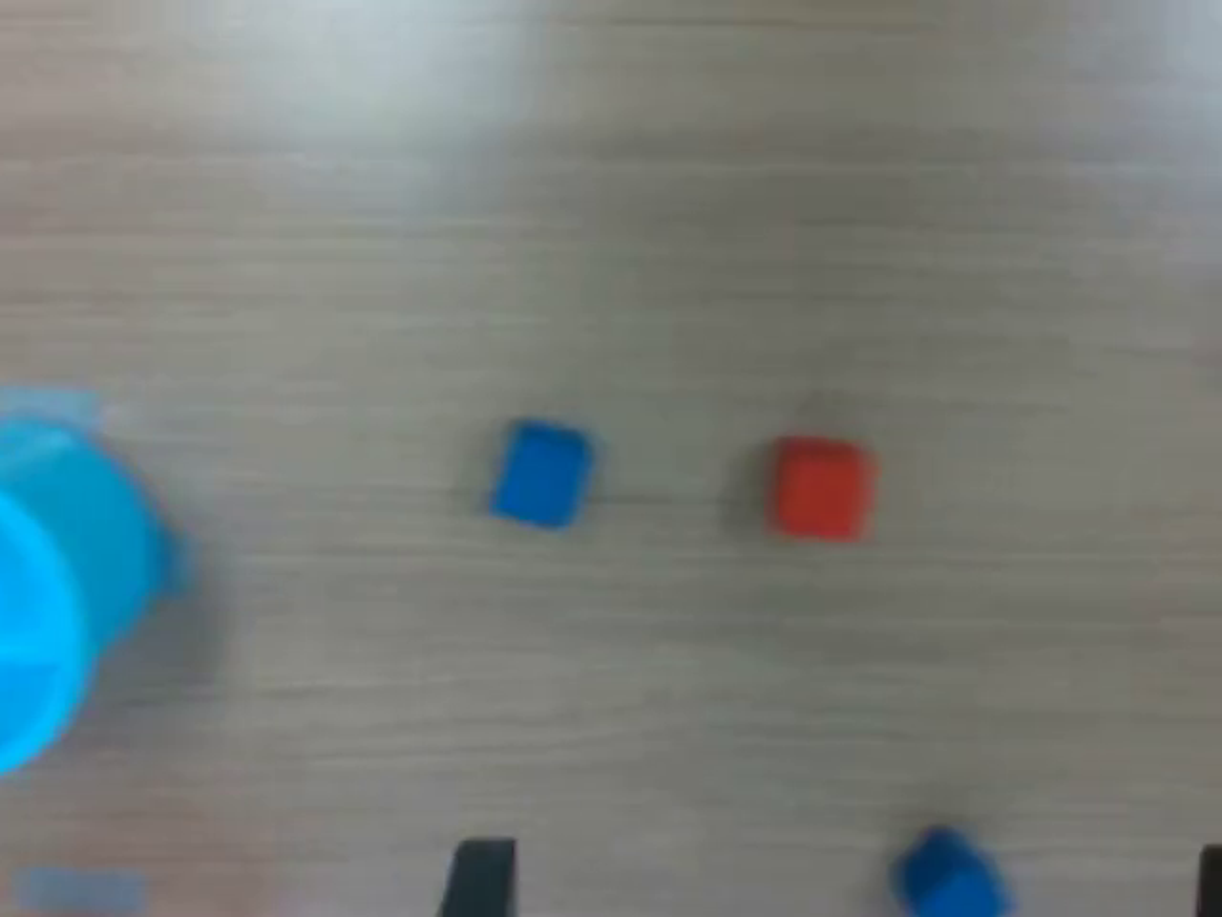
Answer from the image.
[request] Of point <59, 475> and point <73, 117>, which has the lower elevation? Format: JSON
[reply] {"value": "point <73, 117>"}
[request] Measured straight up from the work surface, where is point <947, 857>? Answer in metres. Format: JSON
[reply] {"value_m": 0.019}
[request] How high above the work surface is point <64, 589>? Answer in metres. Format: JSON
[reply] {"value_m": 0.073}
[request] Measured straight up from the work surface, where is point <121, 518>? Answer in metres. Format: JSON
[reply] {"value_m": 0.019}
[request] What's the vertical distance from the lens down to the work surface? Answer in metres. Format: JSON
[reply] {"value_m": 0.366}
